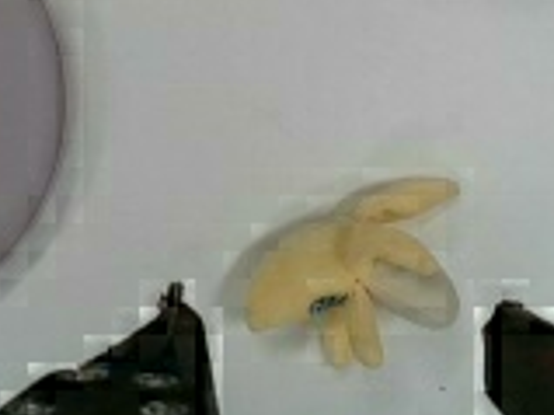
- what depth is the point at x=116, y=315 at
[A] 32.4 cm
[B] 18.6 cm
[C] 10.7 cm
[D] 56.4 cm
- D
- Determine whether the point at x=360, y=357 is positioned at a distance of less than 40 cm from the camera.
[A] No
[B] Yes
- A
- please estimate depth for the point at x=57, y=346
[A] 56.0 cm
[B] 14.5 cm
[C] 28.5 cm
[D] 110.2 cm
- A
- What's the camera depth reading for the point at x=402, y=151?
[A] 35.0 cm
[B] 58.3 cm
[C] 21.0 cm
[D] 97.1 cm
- B
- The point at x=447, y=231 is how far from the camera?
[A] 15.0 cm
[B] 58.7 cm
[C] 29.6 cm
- B
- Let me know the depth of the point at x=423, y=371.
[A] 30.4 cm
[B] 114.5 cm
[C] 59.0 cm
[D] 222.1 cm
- C
